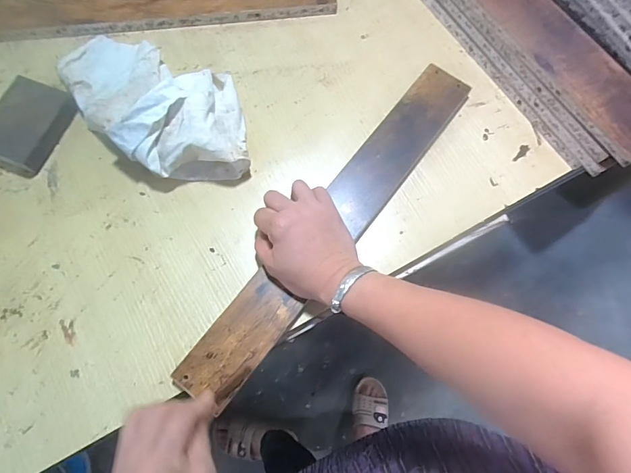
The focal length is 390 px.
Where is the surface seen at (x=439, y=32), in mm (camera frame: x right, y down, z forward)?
(166, -273, 520)

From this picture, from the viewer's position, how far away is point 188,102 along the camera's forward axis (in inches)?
16.10

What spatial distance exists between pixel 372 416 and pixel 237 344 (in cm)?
89.3

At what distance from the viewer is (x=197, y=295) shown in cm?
41.1

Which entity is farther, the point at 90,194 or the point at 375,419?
the point at 375,419

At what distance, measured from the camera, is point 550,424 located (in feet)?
0.697

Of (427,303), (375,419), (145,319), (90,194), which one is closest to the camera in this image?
(427,303)

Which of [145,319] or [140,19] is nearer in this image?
[145,319]

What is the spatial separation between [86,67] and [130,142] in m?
0.163

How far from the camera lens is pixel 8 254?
1.362 feet

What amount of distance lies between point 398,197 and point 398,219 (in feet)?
0.088

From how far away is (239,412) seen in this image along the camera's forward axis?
118.4cm

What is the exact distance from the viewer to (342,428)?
1214mm

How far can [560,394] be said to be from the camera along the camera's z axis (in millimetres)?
206

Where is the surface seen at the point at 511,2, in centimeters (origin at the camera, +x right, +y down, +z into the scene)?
(22.7, -27.1, 45.2)

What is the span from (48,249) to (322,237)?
29.8cm

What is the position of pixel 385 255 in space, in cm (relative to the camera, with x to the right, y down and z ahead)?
(7.6, 2.0, 42.4)

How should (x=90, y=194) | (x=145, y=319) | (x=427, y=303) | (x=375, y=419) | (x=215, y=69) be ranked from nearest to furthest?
(x=427, y=303)
(x=145, y=319)
(x=90, y=194)
(x=215, y=69)
(x=375, y=419)

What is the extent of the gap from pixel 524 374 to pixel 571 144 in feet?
1.123

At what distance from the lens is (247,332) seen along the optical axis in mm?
387

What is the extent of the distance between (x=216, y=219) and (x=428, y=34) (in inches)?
14.61

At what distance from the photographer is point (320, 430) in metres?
1.186
